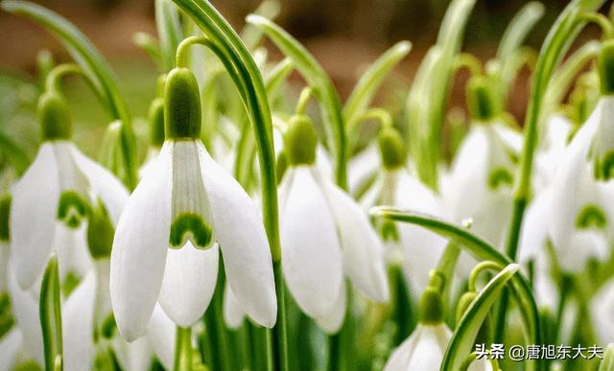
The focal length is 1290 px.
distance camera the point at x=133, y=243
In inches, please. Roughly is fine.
around 6 inches
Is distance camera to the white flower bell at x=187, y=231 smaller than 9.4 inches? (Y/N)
Y
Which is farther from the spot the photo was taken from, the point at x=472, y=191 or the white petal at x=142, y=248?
the point at x=472, y=191
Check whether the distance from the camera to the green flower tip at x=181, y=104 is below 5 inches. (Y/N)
N
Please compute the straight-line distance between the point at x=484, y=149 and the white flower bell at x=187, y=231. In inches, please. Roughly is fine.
around 3 inches
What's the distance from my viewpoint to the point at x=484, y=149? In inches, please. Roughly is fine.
around 9 inches
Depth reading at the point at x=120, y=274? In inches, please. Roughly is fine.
around 6 inches
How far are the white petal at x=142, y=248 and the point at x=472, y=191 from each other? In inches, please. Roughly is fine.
around 3 inches
